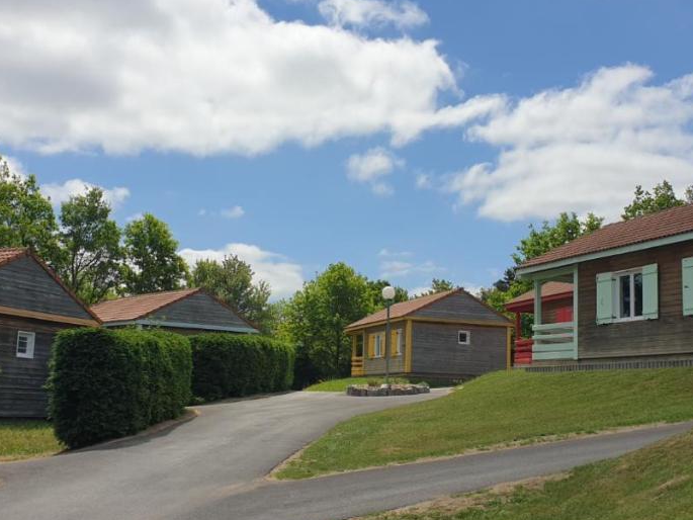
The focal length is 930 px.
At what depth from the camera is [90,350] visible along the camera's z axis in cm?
1994

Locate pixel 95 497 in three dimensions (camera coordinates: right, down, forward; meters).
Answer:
(-3.51, 3.32, 13.12)

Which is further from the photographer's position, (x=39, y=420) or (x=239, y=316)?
(x=239, y=316)

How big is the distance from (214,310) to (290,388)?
535 centimetres

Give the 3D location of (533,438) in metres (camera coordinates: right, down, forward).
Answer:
(3.21, 3.06, 15.89)

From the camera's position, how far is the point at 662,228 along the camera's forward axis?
2463 centimetres

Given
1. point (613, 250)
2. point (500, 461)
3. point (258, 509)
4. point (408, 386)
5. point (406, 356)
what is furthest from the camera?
point (406, 356)

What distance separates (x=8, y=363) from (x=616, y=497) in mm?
21069

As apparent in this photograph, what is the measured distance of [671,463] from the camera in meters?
10.5

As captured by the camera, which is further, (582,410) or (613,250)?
(613,250)

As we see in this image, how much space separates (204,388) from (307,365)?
76.1ft

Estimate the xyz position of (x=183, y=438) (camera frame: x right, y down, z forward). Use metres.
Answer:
(-3.50, 3.84, 20.12)

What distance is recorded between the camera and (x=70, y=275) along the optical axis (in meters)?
69.0

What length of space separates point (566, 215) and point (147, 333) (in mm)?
45081

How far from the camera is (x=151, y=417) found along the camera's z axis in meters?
22.1

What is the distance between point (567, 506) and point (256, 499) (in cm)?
436

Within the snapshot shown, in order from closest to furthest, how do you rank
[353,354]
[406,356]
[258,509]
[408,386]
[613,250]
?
[258,509], [613,250], [408,386], [406,356], [353,354]

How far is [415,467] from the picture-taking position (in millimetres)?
14153

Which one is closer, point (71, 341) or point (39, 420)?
point (71, 341)

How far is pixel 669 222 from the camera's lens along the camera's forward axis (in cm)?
2517

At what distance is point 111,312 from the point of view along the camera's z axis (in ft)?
154

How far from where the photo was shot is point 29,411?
27.4 m

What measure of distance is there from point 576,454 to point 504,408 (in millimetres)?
7406
